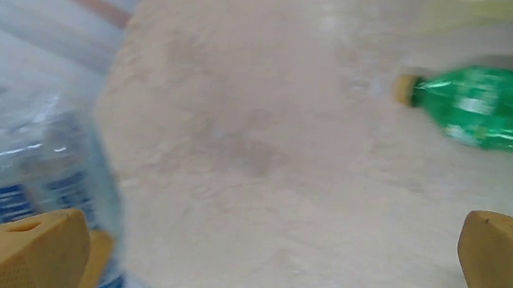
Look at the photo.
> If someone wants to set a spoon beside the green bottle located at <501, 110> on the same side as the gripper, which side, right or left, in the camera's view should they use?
left
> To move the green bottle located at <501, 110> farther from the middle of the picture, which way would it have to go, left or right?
right
